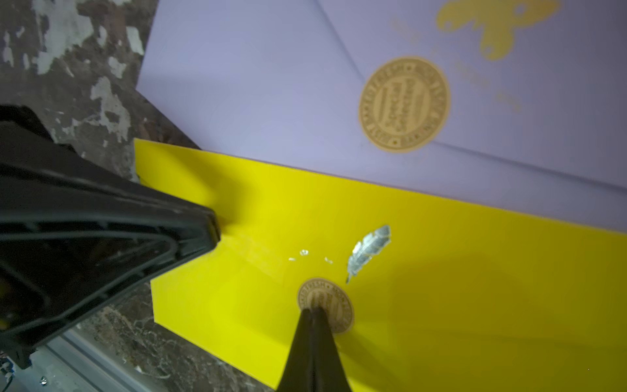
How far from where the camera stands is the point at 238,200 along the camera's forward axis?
0.10 metres

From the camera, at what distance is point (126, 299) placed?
0.15 m

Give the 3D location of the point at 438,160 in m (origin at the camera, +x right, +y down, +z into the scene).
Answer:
(0.041, -0.011, 0.070)

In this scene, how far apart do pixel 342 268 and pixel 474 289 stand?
0.04m

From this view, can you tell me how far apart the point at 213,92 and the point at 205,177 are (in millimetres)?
35

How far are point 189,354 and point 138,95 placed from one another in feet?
0.48

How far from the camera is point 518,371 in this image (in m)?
0.07

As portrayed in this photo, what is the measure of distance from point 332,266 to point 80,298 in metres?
0.09

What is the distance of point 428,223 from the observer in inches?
2.98

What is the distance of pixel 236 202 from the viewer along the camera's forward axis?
9.9 cm

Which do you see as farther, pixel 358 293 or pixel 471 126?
pixel 358 293

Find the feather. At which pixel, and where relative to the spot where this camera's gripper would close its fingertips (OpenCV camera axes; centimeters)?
(367,249), offset (2.1, -3.2, -1.2)

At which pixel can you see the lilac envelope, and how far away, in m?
[254,85], 0.086 m

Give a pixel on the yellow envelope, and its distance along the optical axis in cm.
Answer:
[440, 287], 7.8 cm

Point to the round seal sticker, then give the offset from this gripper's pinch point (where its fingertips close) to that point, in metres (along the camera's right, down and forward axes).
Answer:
[340, 298], offset (0.011, -0.012, -0.005)

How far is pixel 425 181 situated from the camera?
2.92 inches

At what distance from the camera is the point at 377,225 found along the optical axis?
0.266ft

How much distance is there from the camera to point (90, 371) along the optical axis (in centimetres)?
19.7

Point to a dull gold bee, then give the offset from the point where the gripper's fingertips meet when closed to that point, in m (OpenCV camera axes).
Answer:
[492, 31], offset (0.048, -0.092, -0.037)

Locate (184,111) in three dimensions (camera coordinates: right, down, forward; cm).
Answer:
(-5.9, -3.7, 10.3)

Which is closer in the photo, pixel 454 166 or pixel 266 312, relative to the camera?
pixel 454 166
